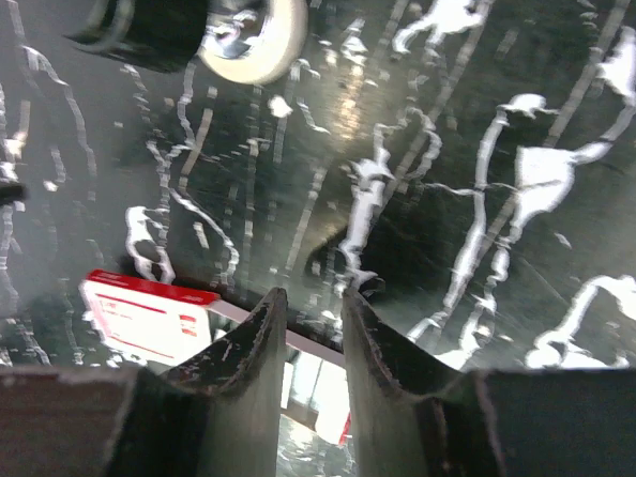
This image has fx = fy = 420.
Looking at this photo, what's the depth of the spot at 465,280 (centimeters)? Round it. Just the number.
13
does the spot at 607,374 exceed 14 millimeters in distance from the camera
yep
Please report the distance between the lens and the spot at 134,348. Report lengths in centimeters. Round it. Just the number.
20
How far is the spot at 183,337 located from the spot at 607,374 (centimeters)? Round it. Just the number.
17
